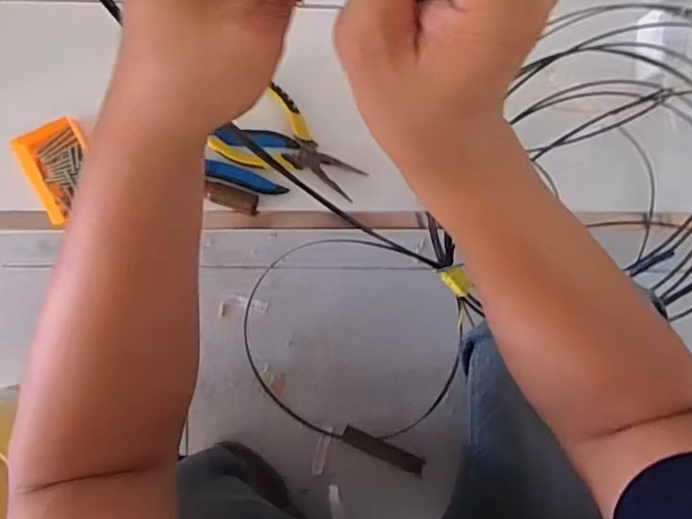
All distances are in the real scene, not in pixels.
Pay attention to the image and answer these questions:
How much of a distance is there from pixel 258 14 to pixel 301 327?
23.74 inches

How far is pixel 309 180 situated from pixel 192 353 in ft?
0.88

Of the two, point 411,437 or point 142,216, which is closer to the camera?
point 142,216

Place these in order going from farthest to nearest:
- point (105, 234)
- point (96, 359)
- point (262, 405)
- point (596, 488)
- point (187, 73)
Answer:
point (262, 405)
point (596, 488)
point (96, 359)
point (105, 234)
point (187, 73)

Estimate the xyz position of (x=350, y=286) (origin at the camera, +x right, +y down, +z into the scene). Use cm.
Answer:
(0.7, 3.8, 78.2)

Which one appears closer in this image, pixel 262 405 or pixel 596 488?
pixel 596 488

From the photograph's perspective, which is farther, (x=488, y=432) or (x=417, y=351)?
(x=417, y=351)

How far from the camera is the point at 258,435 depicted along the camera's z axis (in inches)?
29.70

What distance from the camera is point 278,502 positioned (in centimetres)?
73.6

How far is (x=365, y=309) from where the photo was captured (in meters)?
0.79

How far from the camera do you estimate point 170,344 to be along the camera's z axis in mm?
320

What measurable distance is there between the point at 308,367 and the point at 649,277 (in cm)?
44.0

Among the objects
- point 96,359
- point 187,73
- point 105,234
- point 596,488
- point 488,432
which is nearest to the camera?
point 187,73

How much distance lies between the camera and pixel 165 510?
340 millimetres

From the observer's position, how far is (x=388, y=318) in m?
0.79

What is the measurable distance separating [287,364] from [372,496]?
0.21m

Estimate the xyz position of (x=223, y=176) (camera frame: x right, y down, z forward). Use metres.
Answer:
(-0.123, -0.083, 0.555)

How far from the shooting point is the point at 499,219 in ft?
0.87

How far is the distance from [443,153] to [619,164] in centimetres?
42.6

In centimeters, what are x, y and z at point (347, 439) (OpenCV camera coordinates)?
(0.2, 24.9, 76.7)

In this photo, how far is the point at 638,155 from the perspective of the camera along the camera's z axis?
1.889 feet

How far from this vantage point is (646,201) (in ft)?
1.93

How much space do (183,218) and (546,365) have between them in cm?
21.6
